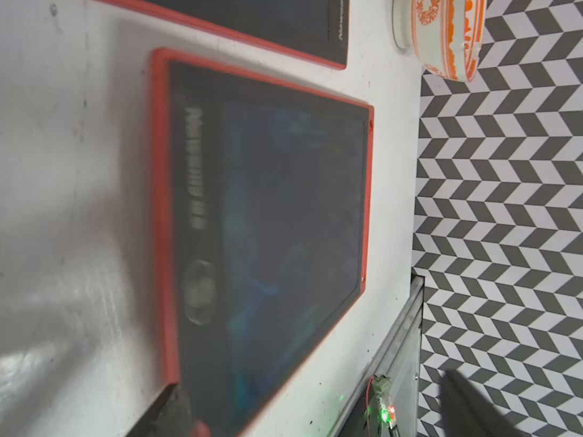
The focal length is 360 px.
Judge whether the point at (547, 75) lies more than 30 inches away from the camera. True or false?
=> false
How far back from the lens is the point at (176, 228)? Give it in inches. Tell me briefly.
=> Estimated at 4.3 inches.
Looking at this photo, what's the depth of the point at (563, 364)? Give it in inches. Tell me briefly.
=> Around 24.7 inches.
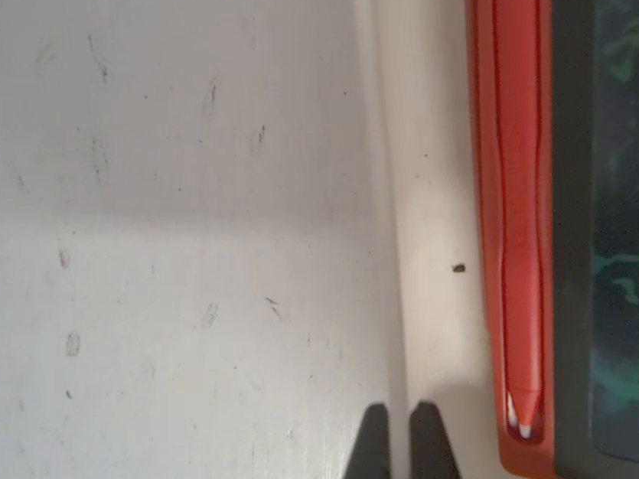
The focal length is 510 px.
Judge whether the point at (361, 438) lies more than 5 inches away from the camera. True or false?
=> false
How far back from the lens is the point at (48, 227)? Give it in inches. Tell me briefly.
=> Estimated at 6.2 inches.
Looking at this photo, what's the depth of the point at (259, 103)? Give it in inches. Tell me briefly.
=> Around 6.0 inches.
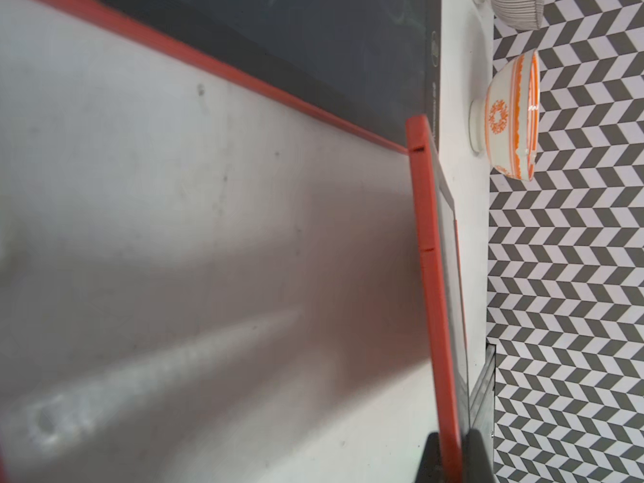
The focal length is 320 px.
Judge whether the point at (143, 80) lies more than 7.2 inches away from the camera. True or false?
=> false
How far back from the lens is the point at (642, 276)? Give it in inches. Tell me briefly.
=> Estimated at 17.8 inches.
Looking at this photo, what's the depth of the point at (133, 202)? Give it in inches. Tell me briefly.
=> Around 3.0 inches.
